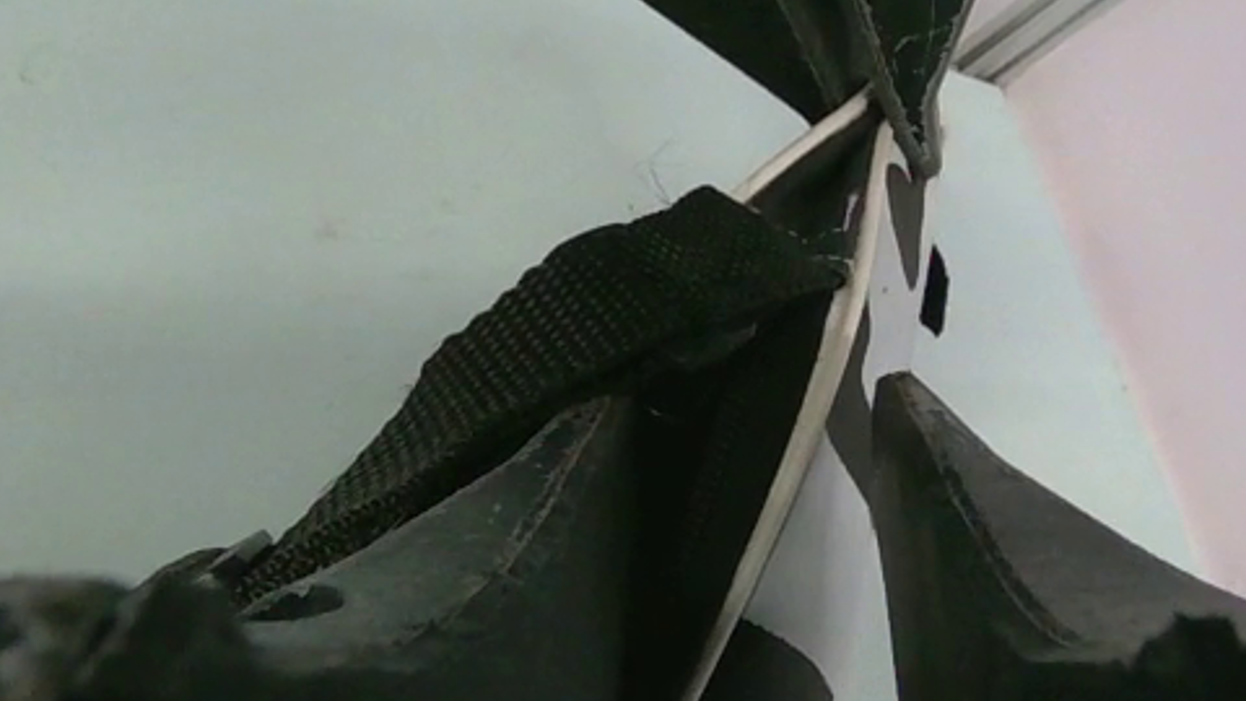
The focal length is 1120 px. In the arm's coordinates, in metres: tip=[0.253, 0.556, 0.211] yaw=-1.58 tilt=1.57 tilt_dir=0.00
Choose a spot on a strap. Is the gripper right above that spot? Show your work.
Strap: at (652, 292)
Going straight down, the gripper lands at: (751, 395)
Error right in the image ≈ -0.018 m
Error up in the image ≈ 0.008 m
Image right, in the arm's axes = (cos(yaw), sin(yaw)) = (cos(-1.58), sin(-1.58)) = (-0.009, -1.000)
Image up, in the arm's axes = (-sin(yaw), cos(yaw)) = (1.000, -0.009)
Move = error right × image right + error up × image up = -0.018 × (-0.009, -1.000) + 0.008 × (1.000, -0.009) = (0.008, 0.018) m
New position = tip + move = (0.253, 0.556) + (0.008, 0.018) = (0.261, 0.574) m
Distance to move = √(0.008² + 0.018²) = 0.01970 m
Lined up (within 0.02 m)? 0.01970 < 0.02, so yes
